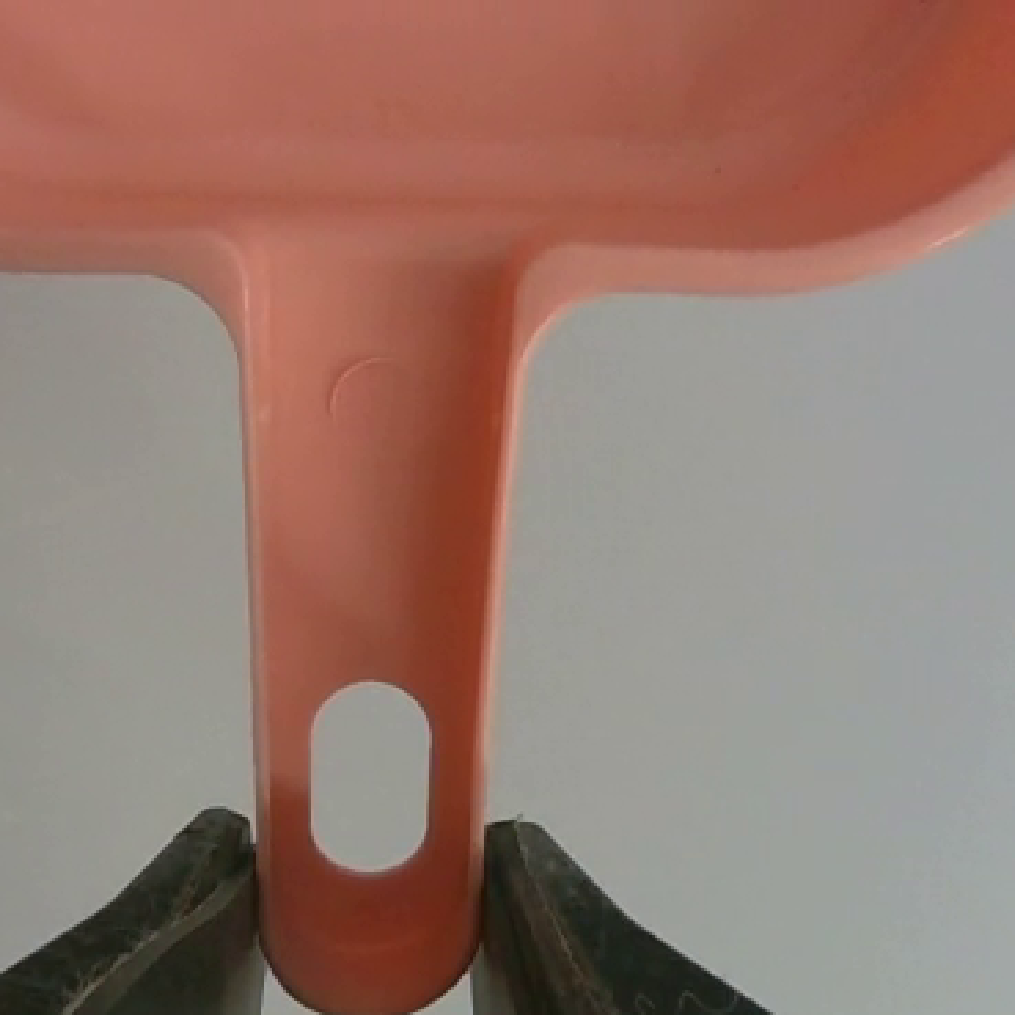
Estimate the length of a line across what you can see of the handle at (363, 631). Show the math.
Physical size ≈ 2.5 cm
Endpoints: (254, 631), (493, 631)
Apparent size = 493 - 254 = 239 px
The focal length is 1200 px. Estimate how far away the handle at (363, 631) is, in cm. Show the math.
Distance from the camera = focal length * physical size / apparent size = 1200 * 2.5 / 239 = 12.6 cm
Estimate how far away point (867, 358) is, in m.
0.335
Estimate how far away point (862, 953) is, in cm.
32.5
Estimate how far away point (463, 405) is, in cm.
11.8
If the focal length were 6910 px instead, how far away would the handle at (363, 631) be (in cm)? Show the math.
Distance from the camera = focal length * physical size / apparent size = 6910 * 2.5 / 239 = 72.3 cm
